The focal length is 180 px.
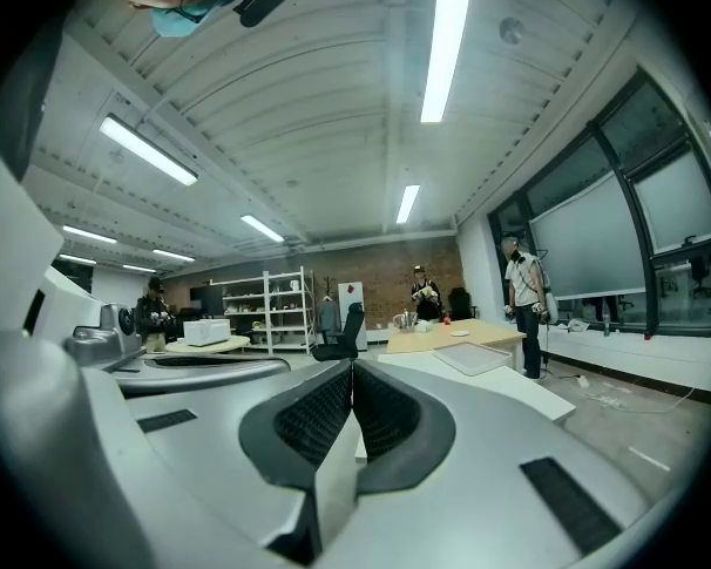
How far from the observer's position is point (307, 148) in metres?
1.673

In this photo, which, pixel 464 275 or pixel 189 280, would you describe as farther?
pixel 189 280

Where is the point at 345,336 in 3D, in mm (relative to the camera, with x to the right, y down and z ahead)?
(-142, 743, 2506)

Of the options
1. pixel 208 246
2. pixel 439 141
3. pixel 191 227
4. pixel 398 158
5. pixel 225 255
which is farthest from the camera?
pixel 225 255

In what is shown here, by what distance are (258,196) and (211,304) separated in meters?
2.725

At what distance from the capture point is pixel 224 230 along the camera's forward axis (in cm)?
332.9

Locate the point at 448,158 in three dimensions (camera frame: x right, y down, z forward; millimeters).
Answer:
(1287, -1700, 1938)

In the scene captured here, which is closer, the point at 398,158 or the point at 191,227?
the point at 398,158

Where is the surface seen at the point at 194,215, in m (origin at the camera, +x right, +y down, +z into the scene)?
(-3.029, -1.257, 2.487)

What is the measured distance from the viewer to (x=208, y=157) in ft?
4.169

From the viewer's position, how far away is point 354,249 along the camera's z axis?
14.488 ft

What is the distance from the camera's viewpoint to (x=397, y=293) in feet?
13.821

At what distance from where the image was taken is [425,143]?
1.695m

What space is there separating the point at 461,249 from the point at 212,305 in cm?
597.8

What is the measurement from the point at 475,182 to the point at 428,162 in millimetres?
1153

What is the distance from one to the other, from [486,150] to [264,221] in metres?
3.989

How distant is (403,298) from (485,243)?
2.163 metres

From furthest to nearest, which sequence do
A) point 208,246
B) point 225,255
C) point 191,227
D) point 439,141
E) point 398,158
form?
point 225,255
point 208,246
point 191,227
point 398,158
point 439,141

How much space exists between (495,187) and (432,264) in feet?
7.409

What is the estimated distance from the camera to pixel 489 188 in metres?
2.364

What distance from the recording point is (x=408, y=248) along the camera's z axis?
167.99 inches

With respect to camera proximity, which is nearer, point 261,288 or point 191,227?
point 191,227

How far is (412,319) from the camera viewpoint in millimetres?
1723
